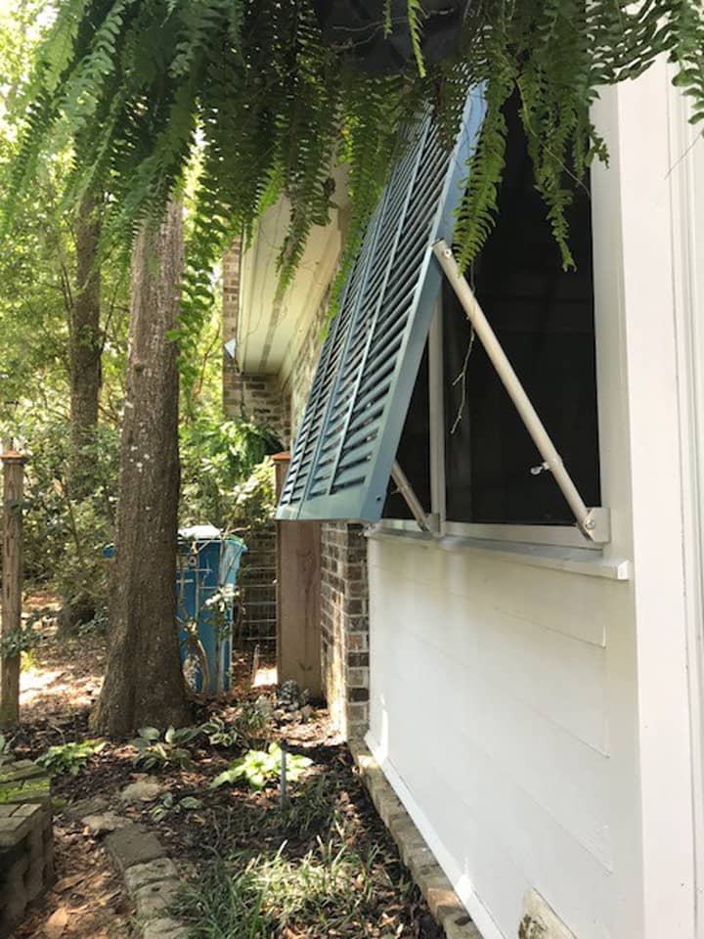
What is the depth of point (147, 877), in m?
2.66
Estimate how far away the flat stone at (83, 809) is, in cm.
330.5
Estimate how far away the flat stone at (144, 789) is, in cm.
344.5
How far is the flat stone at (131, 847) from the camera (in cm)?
289.3
